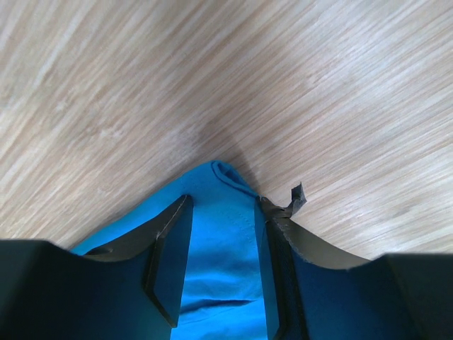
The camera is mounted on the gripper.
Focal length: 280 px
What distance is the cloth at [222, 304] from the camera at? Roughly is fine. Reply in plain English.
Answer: The cloth at [222, 304] appears at a camera distance of 21 centimeters.
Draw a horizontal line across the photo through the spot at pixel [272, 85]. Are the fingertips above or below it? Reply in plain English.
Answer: The fingertips appear below the spot at pixel [272, 85] in the photo.
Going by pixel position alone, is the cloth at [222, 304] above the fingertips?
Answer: No.
